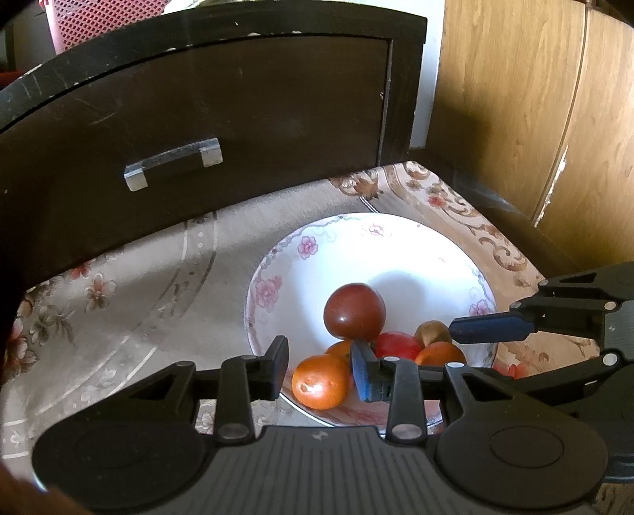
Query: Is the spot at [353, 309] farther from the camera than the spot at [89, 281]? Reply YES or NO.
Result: NO
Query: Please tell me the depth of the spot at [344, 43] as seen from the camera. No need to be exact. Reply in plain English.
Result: I'd say 22 cm.
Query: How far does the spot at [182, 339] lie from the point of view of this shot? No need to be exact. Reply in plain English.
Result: The camera is 22 cm from the spot at [182, 339].
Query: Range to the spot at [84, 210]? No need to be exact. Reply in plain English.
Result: 21 cm from the camera.
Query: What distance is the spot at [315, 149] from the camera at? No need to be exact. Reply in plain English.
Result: I'd say 29 cm.
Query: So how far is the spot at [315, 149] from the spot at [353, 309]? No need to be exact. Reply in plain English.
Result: approx 19 cm
